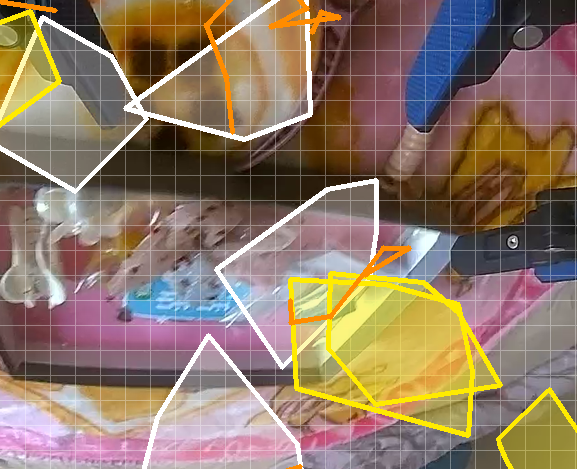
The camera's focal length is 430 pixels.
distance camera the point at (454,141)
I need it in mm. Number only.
262
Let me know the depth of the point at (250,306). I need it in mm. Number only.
304
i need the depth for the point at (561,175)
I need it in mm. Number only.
307
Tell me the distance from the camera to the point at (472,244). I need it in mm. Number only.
178
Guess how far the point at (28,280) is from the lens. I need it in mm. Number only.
211
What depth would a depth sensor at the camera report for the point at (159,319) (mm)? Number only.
327
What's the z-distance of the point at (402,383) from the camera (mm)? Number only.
609
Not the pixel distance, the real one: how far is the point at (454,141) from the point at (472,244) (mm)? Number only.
109
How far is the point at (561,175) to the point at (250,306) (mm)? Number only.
278
